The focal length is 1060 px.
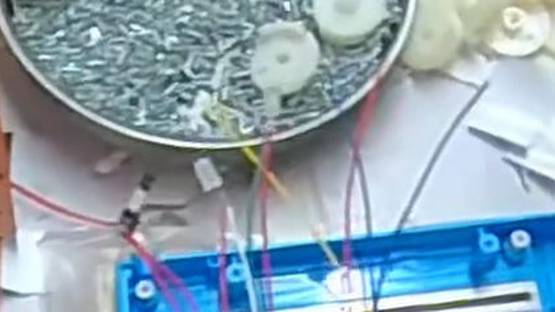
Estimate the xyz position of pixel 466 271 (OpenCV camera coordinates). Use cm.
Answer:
(5.1, 3.1, 29.2)

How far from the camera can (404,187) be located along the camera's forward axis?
0.341m

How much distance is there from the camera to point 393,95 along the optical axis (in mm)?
357

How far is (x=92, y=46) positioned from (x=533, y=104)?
0.145 metres

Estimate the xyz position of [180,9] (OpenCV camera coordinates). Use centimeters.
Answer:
(-3.3, -4.9, 35.5)

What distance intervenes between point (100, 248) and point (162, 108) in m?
0.058

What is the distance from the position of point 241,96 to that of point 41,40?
68mm

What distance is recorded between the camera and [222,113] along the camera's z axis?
341 mm

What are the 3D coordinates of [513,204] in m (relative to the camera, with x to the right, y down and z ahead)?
(0.075, 0.015, 0.340)

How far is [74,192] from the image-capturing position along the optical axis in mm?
335

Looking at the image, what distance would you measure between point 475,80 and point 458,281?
0.088 metres

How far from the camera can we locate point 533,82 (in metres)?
0.349

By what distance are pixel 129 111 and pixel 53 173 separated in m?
0.032

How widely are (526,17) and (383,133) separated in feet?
0.205

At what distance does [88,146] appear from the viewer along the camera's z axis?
341mm

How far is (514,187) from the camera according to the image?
0.341 meters

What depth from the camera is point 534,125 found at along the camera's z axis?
0.345 meters

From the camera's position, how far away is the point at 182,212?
13.04 inches
